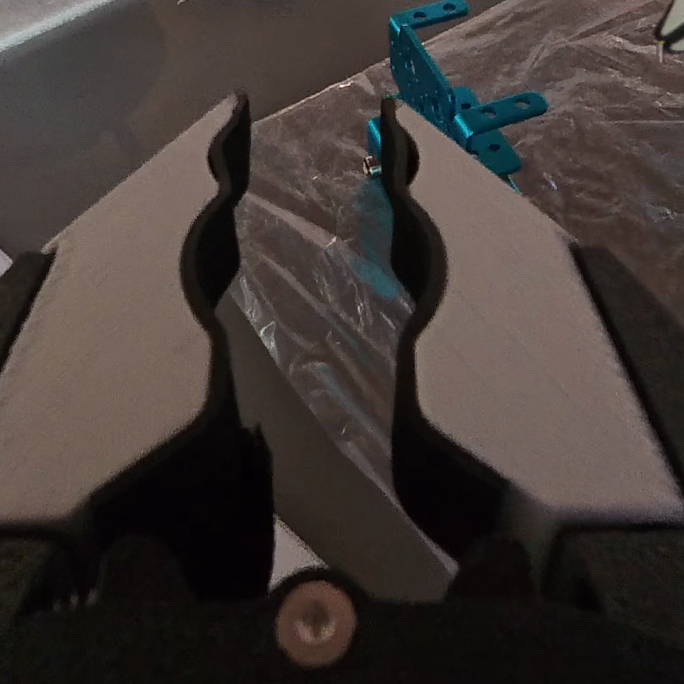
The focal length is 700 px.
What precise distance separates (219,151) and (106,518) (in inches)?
2.50

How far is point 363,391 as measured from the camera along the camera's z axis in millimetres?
207

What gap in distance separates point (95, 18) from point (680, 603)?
13.34 inches

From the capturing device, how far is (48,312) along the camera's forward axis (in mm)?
85

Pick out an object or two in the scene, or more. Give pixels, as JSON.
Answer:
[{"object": "blue perforated metal bracket", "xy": [448, 88]}]

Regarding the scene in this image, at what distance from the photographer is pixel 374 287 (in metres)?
0.22

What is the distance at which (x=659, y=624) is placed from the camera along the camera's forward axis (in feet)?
0.21

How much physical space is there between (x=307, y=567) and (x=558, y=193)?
5.55 inches

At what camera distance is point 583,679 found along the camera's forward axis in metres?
0.06

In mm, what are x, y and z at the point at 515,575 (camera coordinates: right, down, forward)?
(14, 18, 65)

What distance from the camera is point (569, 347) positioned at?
0.08 meters

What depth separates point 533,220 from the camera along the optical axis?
9.9 cm

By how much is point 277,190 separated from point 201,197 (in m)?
0.15

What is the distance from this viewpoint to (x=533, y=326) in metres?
0.09

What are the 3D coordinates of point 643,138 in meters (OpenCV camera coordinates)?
(0.109, -0.075, 0.244)
